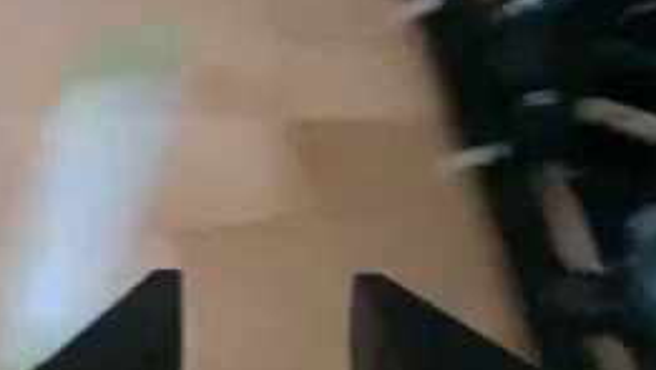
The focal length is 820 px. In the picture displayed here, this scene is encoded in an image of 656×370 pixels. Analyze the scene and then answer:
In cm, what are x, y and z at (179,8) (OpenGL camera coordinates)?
(-6.5, 7.6, -34.7)

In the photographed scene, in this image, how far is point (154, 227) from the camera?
0.974ft

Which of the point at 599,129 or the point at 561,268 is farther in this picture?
the point at 561,268

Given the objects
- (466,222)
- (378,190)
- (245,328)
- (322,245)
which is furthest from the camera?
(466,222)

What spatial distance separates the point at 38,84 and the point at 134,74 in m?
0.049

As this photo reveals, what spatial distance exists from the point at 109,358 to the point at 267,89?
318mm

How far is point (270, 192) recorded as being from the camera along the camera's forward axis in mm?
363

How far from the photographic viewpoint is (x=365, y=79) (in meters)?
0.472

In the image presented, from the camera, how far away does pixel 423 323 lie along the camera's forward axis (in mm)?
91

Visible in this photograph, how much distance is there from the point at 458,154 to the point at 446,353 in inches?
18.60

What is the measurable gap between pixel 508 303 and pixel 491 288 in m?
0.026

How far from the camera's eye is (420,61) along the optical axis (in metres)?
0.543

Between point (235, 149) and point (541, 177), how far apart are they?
0.939 ft

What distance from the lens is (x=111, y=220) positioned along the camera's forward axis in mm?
279

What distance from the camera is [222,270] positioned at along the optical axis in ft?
1.056

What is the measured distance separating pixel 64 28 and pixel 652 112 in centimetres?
26.3

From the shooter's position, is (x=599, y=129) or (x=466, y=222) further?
(x=466, y=222)

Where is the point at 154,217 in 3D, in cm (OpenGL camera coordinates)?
(-6.5, -1.2, -29.8)

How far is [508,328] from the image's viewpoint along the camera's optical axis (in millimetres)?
537

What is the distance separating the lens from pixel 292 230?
370 millimetres

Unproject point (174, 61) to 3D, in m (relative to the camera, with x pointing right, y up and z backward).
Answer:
(-0.064, 0.051, -0.333)

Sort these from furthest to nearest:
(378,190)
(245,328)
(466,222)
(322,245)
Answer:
(466,222) → (378,190) → (322,245) → (245,328)
